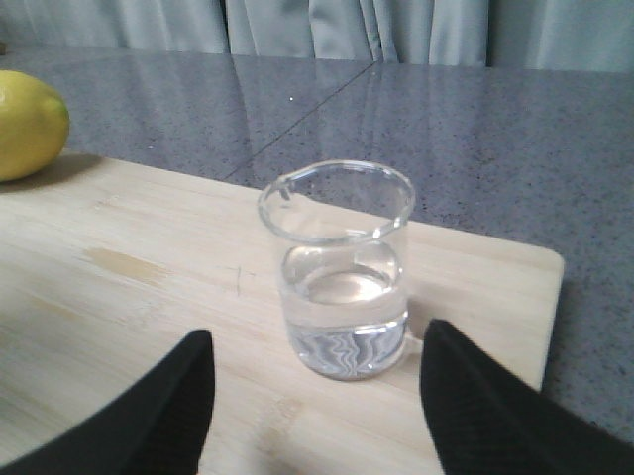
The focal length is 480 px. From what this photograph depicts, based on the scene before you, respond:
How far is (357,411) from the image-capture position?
15.0 cm

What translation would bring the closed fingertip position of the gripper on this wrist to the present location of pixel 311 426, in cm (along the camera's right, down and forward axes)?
(-0.3, 2.8, 3.0)

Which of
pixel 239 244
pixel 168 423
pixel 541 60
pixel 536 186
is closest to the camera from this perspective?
pixel 168 423

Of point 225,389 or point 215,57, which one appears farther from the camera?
point 215,57

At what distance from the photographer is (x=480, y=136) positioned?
1.213 ft

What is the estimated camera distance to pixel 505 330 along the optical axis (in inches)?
6.86

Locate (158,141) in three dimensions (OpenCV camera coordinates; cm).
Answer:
(-13.6, -7.2, 40.9)

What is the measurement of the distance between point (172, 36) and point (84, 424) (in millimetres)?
705

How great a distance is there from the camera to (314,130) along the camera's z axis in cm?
40.5

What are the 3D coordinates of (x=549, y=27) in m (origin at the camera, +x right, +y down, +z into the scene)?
(0.220, -0.193, 0.472)

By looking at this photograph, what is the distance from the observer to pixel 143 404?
0.080 metres

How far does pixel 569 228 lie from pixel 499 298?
9.8cm

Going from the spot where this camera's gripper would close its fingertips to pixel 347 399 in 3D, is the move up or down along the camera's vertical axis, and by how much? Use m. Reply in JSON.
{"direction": "down", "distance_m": 0.023}

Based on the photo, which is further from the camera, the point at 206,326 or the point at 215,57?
the point at 215,57

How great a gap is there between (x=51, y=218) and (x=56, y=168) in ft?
0.233

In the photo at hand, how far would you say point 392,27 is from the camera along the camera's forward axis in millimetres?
539

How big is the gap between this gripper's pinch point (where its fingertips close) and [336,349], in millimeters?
41

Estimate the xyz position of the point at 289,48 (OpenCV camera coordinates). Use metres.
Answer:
(-0.039, -0.226, 0.616)

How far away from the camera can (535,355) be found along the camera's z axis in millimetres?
164

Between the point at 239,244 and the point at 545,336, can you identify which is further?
the point at 239,244

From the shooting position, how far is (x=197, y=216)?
0.852ft

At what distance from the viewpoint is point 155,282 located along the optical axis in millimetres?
213

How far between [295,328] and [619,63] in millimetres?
468

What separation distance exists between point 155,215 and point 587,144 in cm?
29.1

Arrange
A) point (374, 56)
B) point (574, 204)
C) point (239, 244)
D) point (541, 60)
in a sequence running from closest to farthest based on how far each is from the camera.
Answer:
point (239, 244)
point (574, 204)
point (541, 60)
point (374, 56)

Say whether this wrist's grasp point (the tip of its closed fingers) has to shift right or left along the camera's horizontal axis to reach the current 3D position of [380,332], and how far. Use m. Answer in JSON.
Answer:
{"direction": "right", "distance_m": 0.019}

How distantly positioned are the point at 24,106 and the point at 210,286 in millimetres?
179
